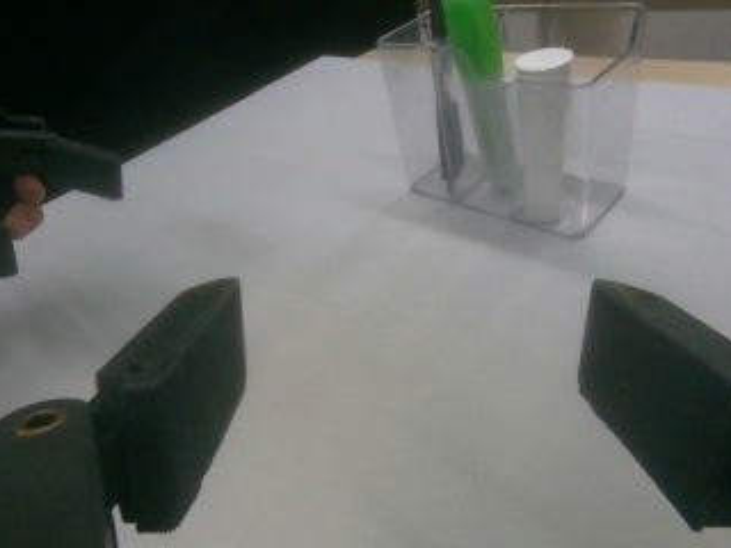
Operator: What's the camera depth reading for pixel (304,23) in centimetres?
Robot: 109.4 centimetres
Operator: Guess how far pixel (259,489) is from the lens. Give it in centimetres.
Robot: 20.0 centimetres
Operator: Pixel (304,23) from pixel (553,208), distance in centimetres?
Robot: 100.3 centimetres
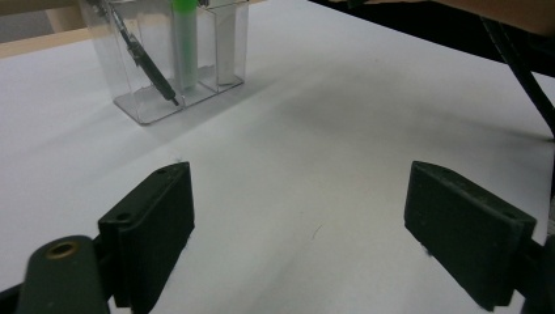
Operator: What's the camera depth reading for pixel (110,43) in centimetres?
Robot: 20.8 centimetres
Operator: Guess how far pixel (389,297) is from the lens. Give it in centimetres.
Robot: 16.3 centimetres
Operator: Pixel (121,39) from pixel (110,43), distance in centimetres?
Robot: 1.7 centimetres
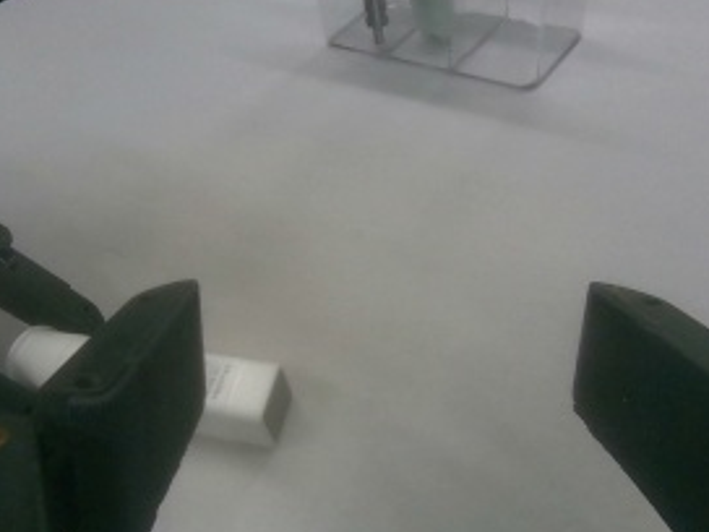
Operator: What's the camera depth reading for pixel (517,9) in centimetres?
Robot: 24.0 centimetres
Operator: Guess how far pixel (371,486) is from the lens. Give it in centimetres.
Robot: 15.6 centimetres
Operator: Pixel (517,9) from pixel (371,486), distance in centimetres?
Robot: 19.9 centimetres
